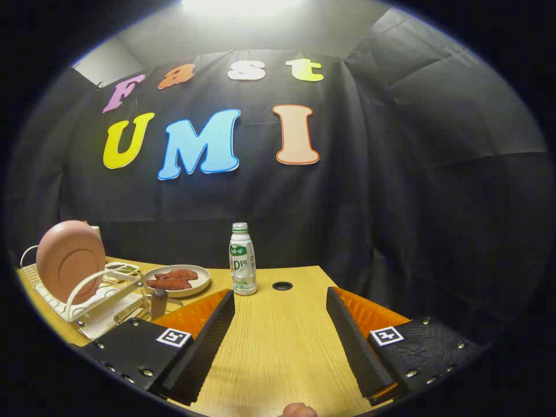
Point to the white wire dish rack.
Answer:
(109,301)

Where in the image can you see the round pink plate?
[71, 260]

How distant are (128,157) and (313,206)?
0.81 metres

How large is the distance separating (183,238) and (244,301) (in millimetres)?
374

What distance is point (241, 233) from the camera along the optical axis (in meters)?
0.41

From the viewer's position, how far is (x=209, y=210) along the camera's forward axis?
62.5cm

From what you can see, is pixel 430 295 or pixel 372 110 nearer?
pixel 430 295

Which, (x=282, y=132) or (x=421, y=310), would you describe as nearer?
(x=421, y=310)

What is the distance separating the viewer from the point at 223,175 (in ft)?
2.06

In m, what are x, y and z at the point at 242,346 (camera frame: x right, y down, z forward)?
(-0.056, 0.238, 0.209)

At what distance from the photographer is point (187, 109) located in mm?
638

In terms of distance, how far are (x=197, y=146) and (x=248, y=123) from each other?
0.697ft

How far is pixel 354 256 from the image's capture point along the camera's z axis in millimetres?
683

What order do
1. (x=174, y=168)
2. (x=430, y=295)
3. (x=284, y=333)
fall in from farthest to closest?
(x=174, y=168)
(x=430, y=295)
(x=284, y=333)

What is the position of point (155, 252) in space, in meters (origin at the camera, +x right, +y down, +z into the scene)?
(-0.473, 0.186, 0.602)

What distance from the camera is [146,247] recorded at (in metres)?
0.60

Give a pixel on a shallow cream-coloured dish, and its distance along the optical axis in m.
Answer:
(198,286), 0.389 m

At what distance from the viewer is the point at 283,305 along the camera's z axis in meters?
0.35

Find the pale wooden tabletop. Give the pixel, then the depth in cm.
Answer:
(278, 347), 20.9 cm

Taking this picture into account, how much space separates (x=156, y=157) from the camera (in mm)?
618

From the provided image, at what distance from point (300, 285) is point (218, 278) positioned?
253 mm
